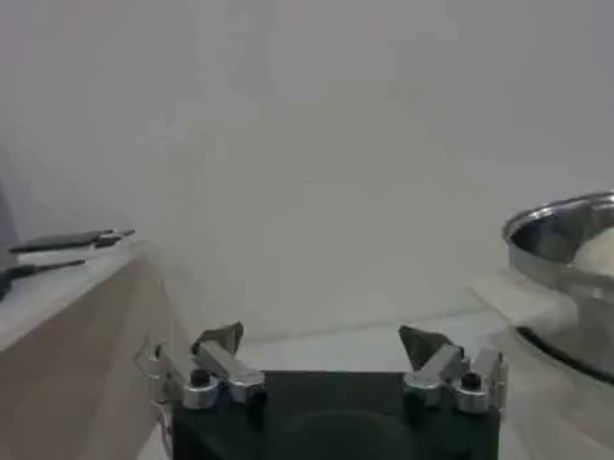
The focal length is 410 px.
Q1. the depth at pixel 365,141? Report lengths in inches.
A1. 25.6in

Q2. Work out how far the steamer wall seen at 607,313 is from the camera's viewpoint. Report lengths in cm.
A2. 26.4cm

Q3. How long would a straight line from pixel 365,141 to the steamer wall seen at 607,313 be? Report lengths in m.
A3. 0.442m

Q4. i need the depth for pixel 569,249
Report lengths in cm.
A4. 42.6cm

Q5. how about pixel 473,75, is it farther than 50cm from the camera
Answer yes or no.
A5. yes

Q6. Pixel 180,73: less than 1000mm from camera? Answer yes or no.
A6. yes

